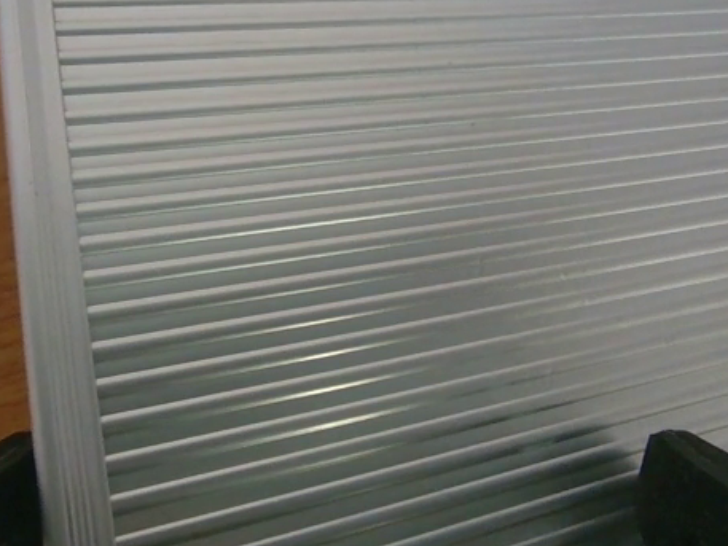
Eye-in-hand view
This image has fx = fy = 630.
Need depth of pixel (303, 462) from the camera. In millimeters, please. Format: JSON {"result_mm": 88}
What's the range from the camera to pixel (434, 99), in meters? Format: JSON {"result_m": 0.104}
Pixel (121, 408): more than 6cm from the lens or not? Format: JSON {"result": true}
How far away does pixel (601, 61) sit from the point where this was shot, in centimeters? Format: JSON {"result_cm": 11.4}
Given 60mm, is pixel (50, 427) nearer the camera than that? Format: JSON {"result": false}
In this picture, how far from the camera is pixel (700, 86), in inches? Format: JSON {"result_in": 4.7}
